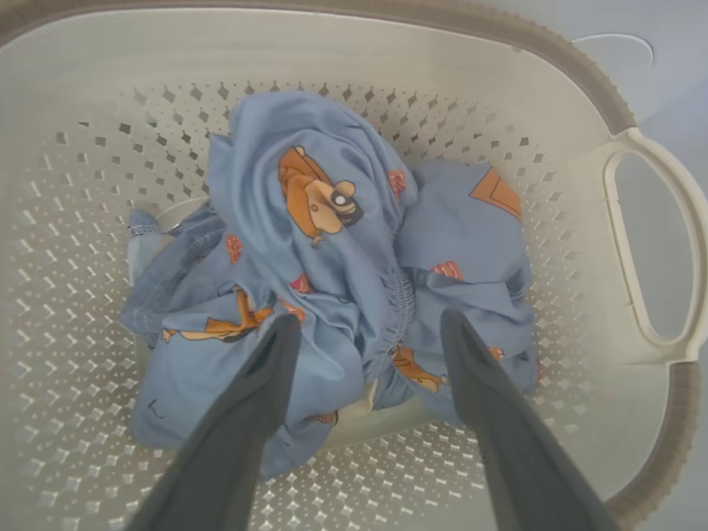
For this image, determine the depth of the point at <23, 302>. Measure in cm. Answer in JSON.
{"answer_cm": 14.5}

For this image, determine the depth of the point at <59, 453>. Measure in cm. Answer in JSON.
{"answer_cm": 14.7}

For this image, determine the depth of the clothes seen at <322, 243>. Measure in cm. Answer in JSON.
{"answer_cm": 13.6}

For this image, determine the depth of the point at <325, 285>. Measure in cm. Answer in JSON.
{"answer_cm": 14.5}

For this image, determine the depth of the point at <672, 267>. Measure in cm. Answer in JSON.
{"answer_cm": 15.2}

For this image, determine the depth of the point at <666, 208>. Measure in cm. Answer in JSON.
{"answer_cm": 15.4}

